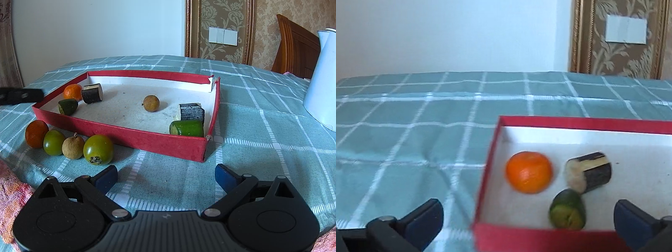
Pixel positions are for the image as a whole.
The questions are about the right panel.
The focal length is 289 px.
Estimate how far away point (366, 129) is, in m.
0.377
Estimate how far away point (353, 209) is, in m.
0.232
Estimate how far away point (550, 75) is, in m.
0.635
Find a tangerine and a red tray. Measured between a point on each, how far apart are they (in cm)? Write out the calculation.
Tangerine: pixel (528, 172), depth ≈ 26.0 cm
Red tray: pixel (549, 240), depth ≈ 19.2 cm
Difference across the image ≈ 4.2 cm
Depth difference = 26.0 - 19.2 = 6.8 cm
Distance = sqrt(difference across the image^2 + depth difference^2) = sqrt(4.2^2 + 6.8^2) = 8.0 cm
